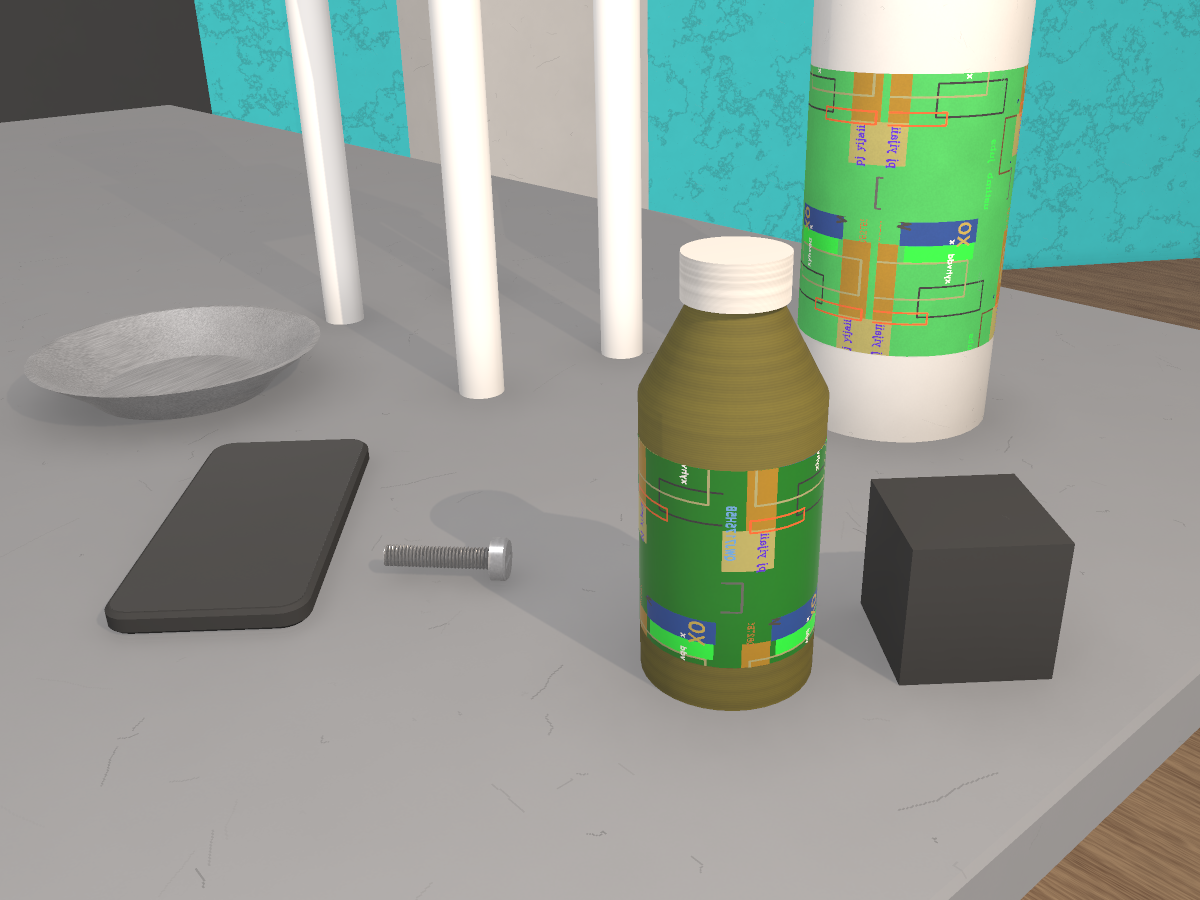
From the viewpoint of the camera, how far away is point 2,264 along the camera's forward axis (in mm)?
823

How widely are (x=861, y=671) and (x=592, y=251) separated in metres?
0.525

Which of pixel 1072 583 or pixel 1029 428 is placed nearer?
pixel 1072 583

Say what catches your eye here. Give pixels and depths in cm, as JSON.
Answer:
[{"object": "bolt", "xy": [455, 557], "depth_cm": 39.5}, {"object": "cube", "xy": [964, 579], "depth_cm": 32.2}]

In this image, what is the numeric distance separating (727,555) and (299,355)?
31.6cm

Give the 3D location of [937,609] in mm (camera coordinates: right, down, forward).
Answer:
(98, 46, 326)

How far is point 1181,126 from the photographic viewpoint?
10.718ft

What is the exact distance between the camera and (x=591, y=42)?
1.536 meters

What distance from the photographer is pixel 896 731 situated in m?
0.318

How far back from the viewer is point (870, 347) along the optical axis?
0.484 meters

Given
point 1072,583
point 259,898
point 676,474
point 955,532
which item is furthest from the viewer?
point 1072,583

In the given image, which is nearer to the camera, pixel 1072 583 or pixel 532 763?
pixel 532 763

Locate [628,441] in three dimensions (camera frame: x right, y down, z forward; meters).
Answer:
(0.013, -0.004, 0.506)

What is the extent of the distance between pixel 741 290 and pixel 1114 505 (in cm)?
23.1

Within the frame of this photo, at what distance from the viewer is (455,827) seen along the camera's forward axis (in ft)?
0.942

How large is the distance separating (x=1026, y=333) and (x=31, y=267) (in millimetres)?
676

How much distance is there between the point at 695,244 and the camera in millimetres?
305

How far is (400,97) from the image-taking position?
2953 mm
